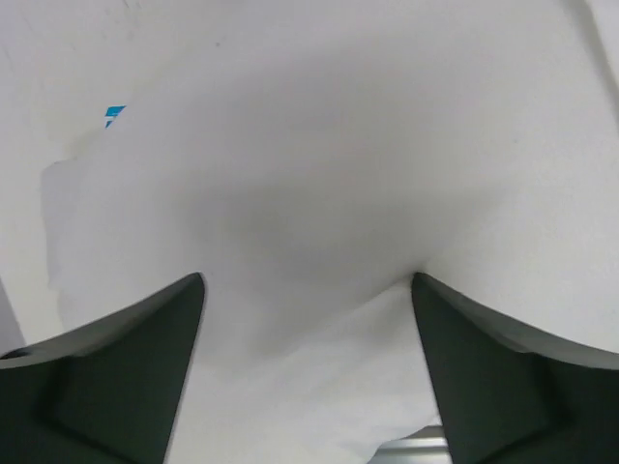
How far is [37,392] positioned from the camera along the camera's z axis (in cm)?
6.0

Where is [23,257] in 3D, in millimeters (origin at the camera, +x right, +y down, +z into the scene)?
(-338, 23, 440)

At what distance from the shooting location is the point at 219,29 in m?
0.34

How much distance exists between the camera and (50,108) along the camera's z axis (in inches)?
15.45

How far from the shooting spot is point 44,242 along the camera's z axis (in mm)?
429

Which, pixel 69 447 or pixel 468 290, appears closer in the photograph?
pixel 69 447

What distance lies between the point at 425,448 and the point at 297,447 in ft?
0.45

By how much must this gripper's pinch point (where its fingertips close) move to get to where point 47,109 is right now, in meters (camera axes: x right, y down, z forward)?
(-0.275, -0.152, 0.244)

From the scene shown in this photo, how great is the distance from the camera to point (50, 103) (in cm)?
39.1

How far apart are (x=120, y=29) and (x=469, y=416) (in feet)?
1.39

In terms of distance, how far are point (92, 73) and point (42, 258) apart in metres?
0.22

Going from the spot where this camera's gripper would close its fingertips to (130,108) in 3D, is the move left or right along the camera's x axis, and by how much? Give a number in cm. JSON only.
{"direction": "left", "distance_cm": 17.9}

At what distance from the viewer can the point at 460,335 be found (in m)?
0.10

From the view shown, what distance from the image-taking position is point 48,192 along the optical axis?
1.358ft

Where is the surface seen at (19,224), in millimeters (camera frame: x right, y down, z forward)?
(-335, -15, 431)

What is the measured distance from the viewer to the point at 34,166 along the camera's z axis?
1.348ft

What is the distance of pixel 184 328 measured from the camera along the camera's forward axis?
0.415 ft

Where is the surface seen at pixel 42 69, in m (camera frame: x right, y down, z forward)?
(-0.277, -0.173, 0.385)

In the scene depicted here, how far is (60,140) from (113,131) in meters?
0.07

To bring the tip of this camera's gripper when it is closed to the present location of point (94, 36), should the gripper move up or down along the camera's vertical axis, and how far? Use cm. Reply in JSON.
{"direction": "up", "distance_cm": 21.4}

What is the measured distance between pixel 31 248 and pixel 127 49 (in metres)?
0.25

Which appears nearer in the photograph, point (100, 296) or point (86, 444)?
point (86, 444)

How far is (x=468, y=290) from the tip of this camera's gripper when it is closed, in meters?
0.23

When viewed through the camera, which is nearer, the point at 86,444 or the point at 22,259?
the point at 86,444
